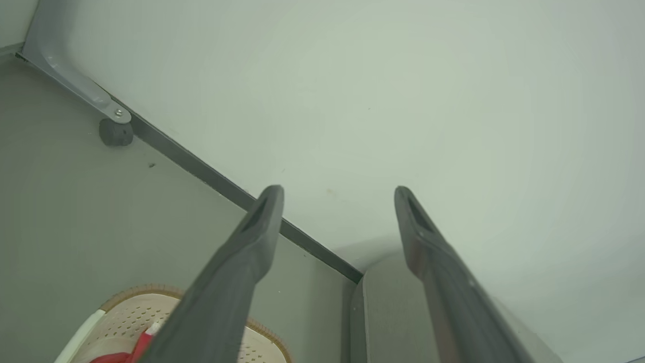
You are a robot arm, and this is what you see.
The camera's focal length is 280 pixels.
**Question:** Give me the depth of the point at (436, 196). Reply in plain English.
**Answer:** The depth of the point at (436, 196) is 67.7 centimeters.

**Question:** How far away from the viewer does the point at (352, 97) sit? Reply in plain English.
**Answer:** The range from the camera to the point at (352, 97) is 54.1 centimeters.

**Question:** The point at (42, 133) is how far from the camera? Reply in plain English.
**Answer:** In this image, the depth of the point at (42, 133) is roughly 48.5 centimeters.

**Question:** Give me the depth of the point at (105, 73). Reply in plain English.
**Answer:** In camera coordinates, the point at (105, 73) has a depth of 54.4 centimeters.

**Question:** what is distance of the point at (554, 172) to the camera
Reply in plain English.
**Answer:** Measured from the camera, the point at (554, 172) is 60.5 centimeters away.

**Question:** What's the distance to the point at (573, 111) from the camera position? Reply in plain English.
**Answer:** The estimated depth of the point at (573, 111) from the camera is 51.6 centimeters.

**Question:** Work out how far the point at (118, 103) is from the camera's viewpoint. Reply in plain English.
**Answer:** The depth at the point at (118, 103) is 58.2 centimeters.

**Question:** what is distance between the point at (554, 172) and the point at (573, 111)
Reply in plain English.
**Answer:** The estimated distance from the point at (573, 111) to the point at (554, 172) is 15.2 centimeters.

